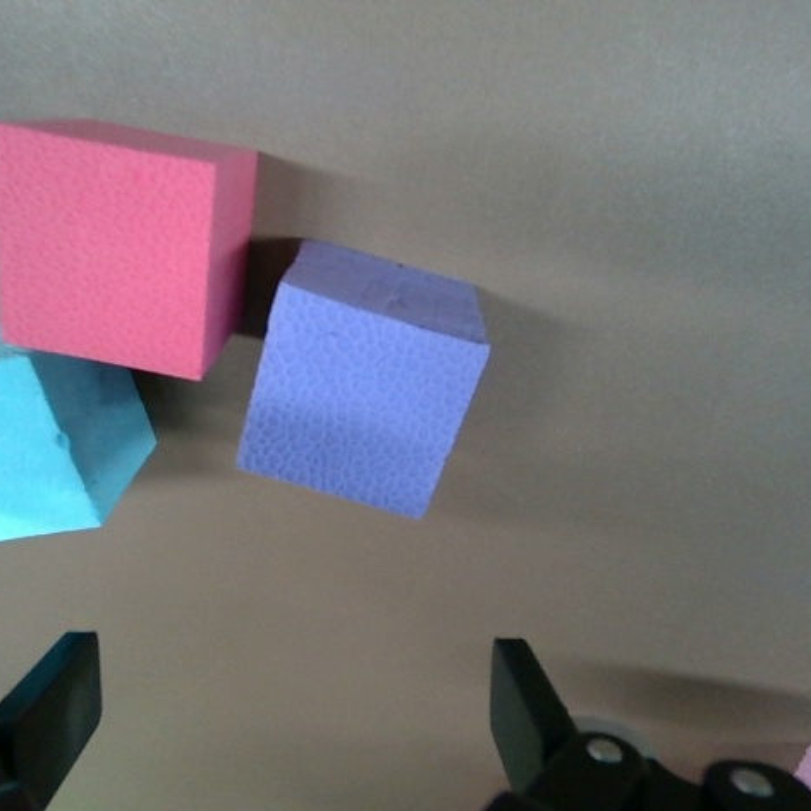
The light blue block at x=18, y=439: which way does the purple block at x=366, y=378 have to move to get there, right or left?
left
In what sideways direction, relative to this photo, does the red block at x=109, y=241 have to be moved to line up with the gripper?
right
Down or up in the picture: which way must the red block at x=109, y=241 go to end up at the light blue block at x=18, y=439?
down
